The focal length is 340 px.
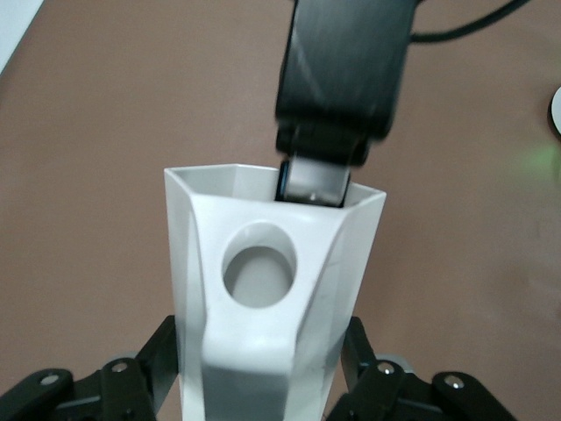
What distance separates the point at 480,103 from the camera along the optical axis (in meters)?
0.644

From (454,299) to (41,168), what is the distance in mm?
713

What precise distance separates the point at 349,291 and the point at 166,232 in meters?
0.467

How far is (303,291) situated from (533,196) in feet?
2.289

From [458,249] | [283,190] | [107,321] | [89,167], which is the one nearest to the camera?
[283,190]

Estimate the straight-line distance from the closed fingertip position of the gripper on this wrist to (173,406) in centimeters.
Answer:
43.4

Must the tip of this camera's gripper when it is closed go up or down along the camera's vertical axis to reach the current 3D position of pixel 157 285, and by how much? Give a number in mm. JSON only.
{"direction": "down", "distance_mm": 49}

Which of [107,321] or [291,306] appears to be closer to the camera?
[291,306]

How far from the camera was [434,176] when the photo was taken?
60.8cm

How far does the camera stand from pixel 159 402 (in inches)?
4.96

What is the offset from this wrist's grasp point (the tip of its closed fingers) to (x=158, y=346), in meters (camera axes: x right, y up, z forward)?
(-0.037, 0.012, -0.036)

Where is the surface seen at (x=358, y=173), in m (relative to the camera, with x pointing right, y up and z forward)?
(0.131, 0.072, 0.594)

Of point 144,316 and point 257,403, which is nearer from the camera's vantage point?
point 257,403

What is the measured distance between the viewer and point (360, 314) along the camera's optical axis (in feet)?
1.817

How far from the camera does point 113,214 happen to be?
0.538m

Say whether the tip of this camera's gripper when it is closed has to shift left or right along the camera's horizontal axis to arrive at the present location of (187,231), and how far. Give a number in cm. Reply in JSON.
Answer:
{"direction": "left", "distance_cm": 1.9}

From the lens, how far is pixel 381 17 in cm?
11.8

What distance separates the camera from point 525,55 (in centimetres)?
67.2

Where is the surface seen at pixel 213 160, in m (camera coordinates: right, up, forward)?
(-0.117, 0.091, 0.569)

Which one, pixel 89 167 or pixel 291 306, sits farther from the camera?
pixel 89 167

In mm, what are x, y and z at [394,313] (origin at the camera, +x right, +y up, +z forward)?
(185, -164, 561)

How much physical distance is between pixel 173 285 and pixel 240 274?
0.031 meters

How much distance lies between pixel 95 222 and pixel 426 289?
1.811ft

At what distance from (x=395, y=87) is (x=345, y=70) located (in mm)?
19

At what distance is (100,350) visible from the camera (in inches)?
19.86

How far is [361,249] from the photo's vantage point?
12.2 centimetres

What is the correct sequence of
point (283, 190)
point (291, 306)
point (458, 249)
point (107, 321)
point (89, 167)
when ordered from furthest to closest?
point (458, 249) > point (89, 167) > point (107, 321) > point (283, 190) > point (291, 306)
